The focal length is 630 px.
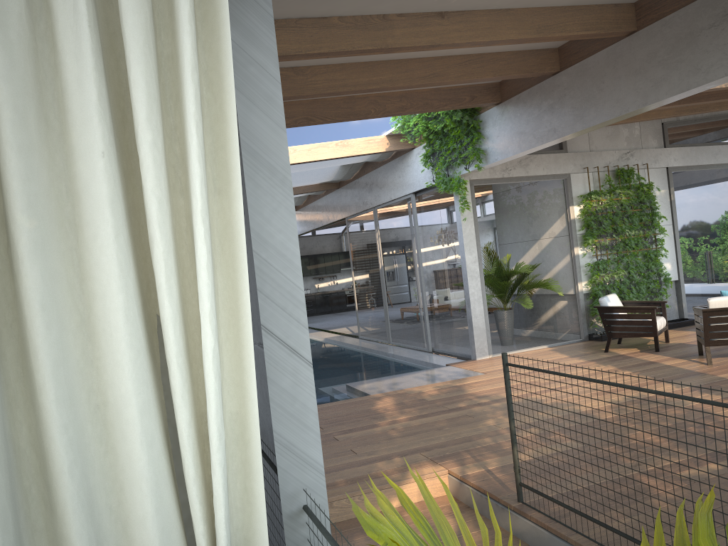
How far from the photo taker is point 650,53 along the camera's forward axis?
5.67 m

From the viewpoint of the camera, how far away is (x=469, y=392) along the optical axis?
7.08m

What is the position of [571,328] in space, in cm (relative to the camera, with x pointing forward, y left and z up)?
(990, -325, -88)

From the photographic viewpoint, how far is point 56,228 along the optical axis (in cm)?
152

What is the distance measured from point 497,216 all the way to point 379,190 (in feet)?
10.3

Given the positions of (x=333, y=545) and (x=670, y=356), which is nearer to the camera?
(x=333, y=545)

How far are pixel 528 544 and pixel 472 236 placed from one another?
607 cm

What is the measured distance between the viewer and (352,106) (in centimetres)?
730

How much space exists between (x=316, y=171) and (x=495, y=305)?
195 inches

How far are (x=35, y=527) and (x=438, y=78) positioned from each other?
18.7ft

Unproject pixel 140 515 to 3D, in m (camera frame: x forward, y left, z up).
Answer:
(1.55, 0.55, -0.60)

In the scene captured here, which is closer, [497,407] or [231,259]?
[231,259]

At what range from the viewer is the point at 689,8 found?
523cm

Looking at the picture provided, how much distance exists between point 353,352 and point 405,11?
8.15 metres

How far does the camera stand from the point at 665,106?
8.83 meters

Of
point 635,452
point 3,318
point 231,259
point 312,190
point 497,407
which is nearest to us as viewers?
point 3,318

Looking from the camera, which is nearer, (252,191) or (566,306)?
(252,191)

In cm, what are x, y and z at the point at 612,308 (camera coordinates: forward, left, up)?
(858, -338, -48)

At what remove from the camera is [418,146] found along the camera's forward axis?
10349 mm

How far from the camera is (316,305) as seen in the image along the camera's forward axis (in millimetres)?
23557

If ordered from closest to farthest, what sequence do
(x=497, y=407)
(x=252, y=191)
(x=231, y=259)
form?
(x=231, y=259) < (x=252, y=191) < (x=497, y=407)

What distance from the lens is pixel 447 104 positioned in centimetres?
772

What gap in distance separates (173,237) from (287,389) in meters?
0.55
